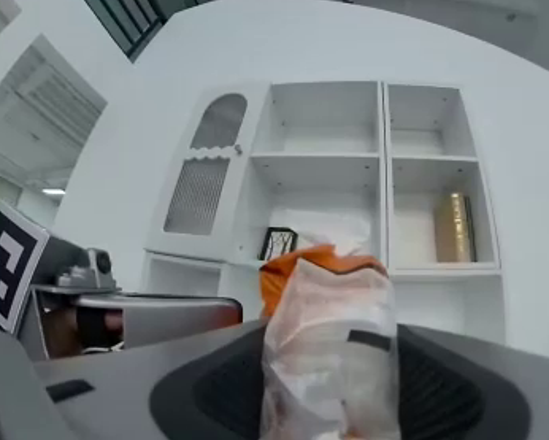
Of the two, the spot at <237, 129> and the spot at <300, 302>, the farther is the spot at <237, 129>.
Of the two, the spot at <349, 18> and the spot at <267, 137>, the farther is the spot at <349, 18>.
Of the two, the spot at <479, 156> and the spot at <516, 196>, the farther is the spot at <516, 196>.
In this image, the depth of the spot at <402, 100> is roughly 68.7cm.
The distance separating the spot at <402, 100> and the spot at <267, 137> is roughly 49.4cm.
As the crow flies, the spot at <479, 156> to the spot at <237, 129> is 74.4cm.
